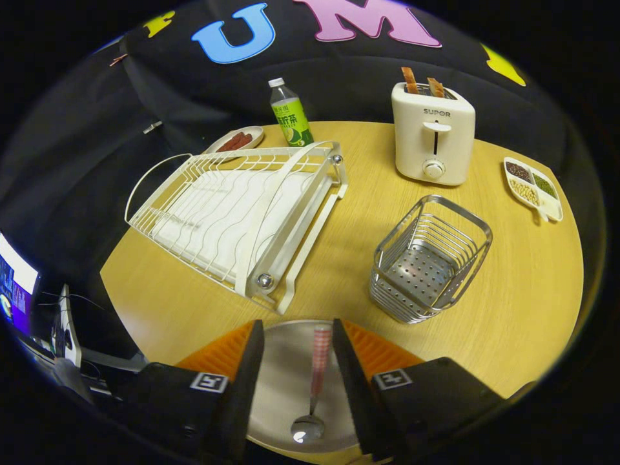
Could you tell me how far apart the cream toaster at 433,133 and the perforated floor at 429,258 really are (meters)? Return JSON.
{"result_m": 0.182}

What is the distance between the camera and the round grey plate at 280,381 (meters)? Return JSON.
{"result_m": 0.158}

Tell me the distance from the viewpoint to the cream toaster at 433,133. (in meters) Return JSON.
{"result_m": 0.210}

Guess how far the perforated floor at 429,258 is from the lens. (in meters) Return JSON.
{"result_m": 0.216}

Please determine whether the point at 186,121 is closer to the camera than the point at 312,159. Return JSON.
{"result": false}

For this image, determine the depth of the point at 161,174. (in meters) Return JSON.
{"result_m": 0.832}

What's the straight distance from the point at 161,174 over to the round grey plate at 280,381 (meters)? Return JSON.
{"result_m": 1.104}

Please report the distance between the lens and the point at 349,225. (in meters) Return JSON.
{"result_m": 0.285}

